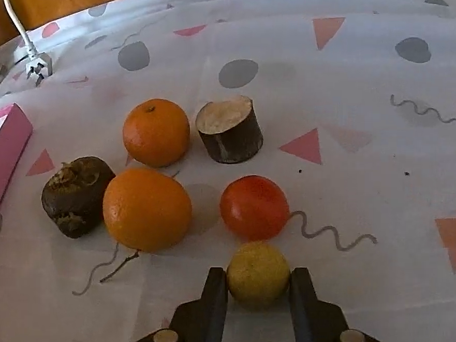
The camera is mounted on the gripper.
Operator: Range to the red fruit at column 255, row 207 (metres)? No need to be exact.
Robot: 0.13
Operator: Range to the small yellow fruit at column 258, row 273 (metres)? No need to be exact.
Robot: 0.11
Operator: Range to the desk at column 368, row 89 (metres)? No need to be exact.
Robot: 0.20
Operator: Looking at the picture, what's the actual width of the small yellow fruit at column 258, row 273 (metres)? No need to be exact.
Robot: 0.02
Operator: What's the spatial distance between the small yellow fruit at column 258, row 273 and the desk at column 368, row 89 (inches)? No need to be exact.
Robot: 6
